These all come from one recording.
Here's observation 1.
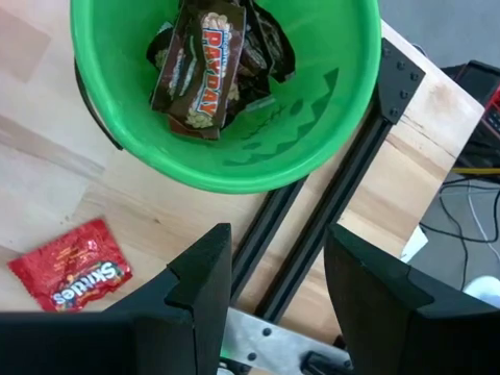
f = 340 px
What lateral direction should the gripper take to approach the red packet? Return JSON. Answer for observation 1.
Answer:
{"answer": "left"}
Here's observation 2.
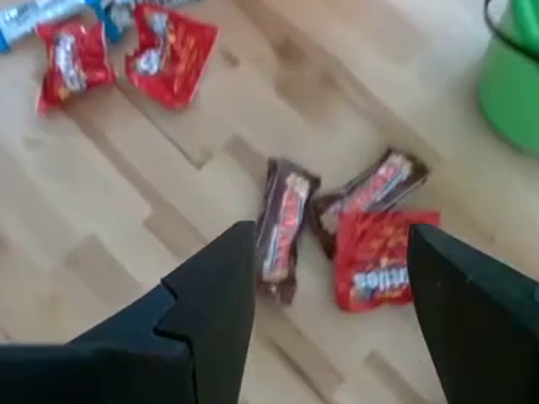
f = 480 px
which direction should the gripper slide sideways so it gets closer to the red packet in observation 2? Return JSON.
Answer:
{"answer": "right"}
